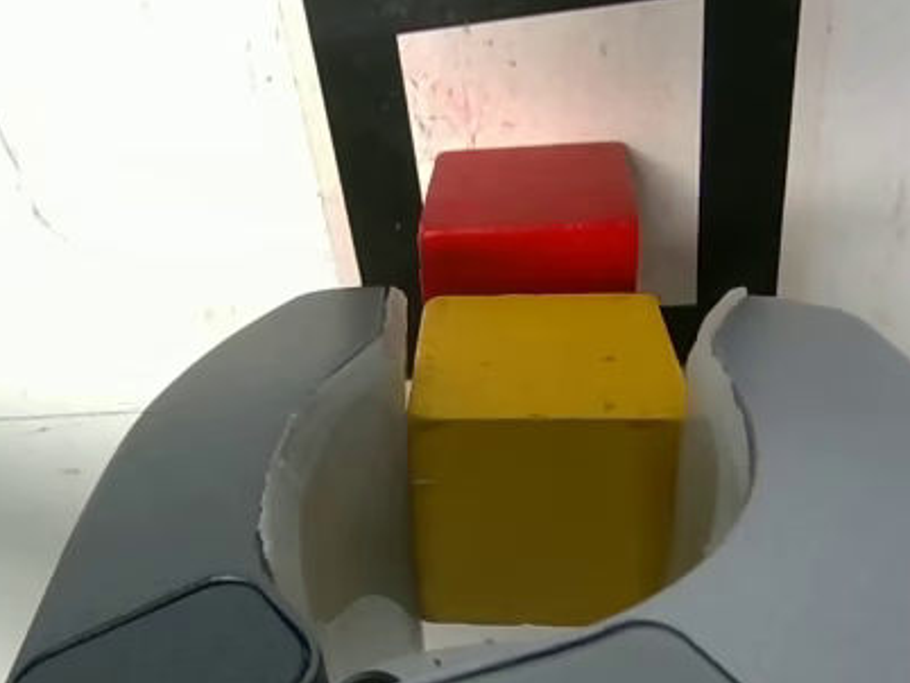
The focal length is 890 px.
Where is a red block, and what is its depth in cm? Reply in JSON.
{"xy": [533, 220], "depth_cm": 16.3}
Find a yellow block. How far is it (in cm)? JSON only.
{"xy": [544, 467], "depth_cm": 12.1}
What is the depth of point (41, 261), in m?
0.226
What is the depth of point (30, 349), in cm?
24.2
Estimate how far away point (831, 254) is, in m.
0.199
